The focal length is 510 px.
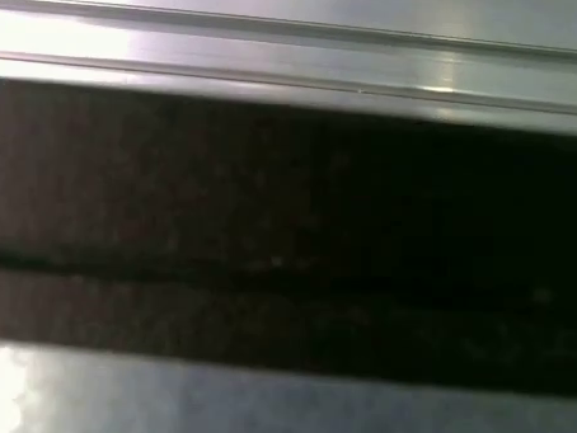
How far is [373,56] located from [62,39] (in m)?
0.126

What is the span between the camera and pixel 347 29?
0.203m

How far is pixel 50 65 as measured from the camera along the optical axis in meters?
0.195

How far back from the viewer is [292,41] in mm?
202

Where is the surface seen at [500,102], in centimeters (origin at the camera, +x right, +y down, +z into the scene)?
(8.5, -4.6, 20.9)

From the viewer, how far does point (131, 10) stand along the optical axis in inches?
7.74

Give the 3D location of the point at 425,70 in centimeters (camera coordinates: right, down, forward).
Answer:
(5.5, -5.9, 20.6)

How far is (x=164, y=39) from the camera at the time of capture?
0.198m

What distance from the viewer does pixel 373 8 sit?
20.4 cm

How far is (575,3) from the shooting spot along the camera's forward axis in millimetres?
210

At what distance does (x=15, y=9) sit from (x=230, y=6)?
0.088 m

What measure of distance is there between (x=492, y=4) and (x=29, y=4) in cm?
18.8

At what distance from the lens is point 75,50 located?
19.5 cm

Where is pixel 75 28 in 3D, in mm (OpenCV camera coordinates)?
(-86, -76, 195)

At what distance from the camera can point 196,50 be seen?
199 millimetres
